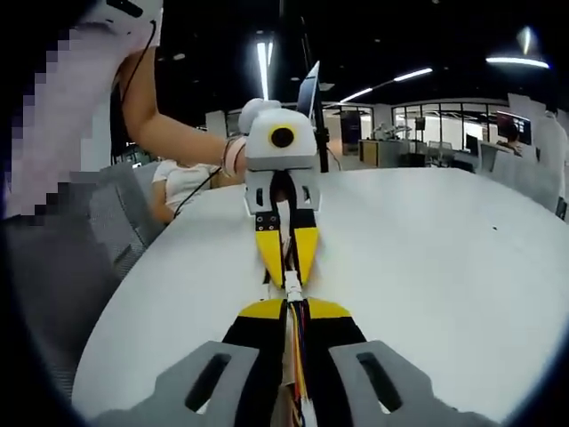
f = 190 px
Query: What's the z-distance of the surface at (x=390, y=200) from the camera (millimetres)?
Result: 343 millimetres
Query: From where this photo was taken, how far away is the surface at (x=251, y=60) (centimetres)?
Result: 262.5 centimetres
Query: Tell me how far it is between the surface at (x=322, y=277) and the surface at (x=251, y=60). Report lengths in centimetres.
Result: 403.5 centimetres
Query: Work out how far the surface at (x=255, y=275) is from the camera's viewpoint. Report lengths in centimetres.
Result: 18.8 centimetres
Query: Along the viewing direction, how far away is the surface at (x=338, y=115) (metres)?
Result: 4.993 metres
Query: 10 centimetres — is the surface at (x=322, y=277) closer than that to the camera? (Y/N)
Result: N
